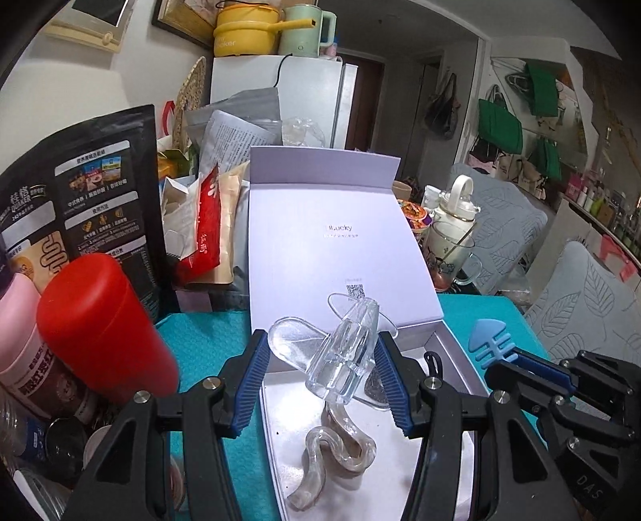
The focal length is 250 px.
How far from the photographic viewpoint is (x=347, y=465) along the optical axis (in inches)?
6.03

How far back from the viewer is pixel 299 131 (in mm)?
521

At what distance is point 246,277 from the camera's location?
29.6 cm

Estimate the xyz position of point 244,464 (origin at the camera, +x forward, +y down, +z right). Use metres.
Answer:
(0.168, 0.178, -0.069)

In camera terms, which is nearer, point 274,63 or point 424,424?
point 424,424

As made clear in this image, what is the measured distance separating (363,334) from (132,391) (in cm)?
19.9

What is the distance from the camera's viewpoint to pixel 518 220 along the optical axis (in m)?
0.527

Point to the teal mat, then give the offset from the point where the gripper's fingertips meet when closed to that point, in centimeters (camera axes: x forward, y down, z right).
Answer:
(208, 341), offset (13.5, 4.9, -13.1)

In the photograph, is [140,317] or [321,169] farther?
[321,169]

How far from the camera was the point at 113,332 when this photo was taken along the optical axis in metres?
0.129

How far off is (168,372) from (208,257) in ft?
0.424

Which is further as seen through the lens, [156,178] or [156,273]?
[156,273]

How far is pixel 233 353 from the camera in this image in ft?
0.855

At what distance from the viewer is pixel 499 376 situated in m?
0.097

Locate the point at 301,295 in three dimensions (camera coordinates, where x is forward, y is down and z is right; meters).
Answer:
(0.250, 0.025, -0.018)

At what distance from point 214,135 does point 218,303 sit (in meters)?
0.296

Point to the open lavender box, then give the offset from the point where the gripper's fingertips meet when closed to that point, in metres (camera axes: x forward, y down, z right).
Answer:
(452, 341), offset (0.121, 0.048, 0.158)

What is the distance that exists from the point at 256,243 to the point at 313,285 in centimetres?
8.2

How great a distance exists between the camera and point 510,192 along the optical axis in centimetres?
58.9

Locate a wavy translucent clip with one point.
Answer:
(344, 455)
